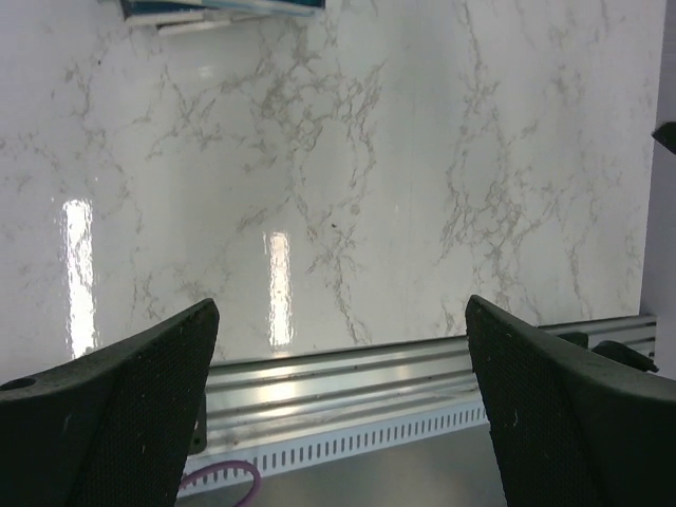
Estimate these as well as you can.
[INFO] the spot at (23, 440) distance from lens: 6.1 cm
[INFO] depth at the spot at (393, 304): 53.0 cm
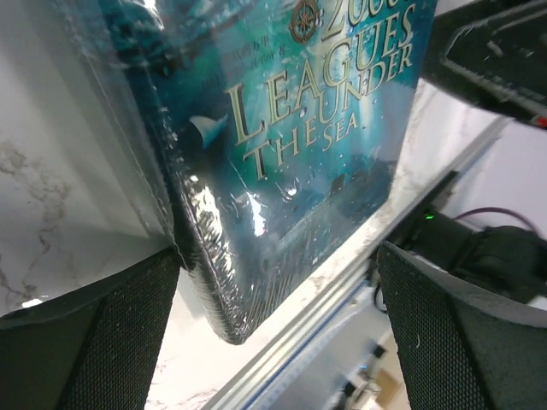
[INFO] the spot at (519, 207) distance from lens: 65.0 cm
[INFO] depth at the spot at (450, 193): 48.9 cm
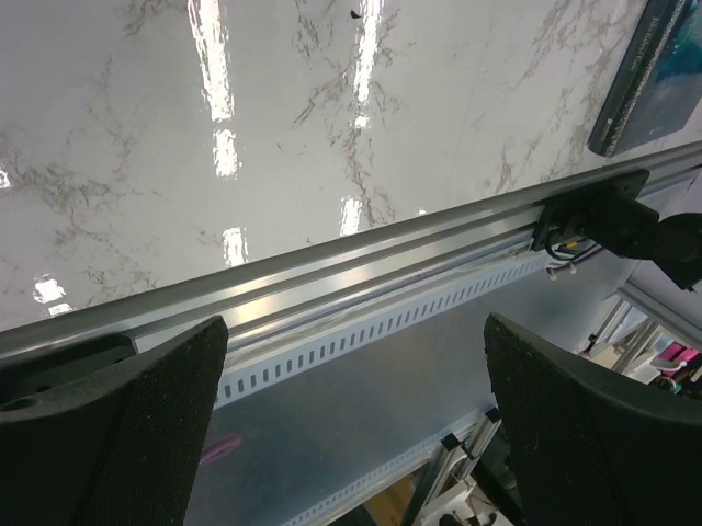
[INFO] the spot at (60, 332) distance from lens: 24.1 cm
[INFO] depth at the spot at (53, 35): 16.4 cm
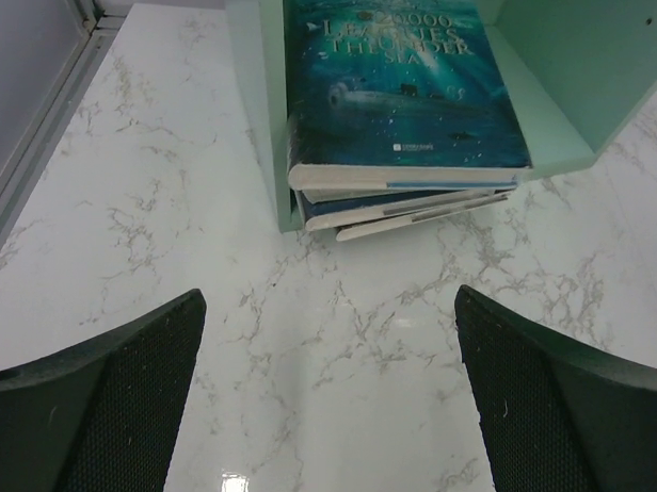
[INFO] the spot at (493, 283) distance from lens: 36.9 cm
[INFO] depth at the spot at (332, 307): 35.1 cm
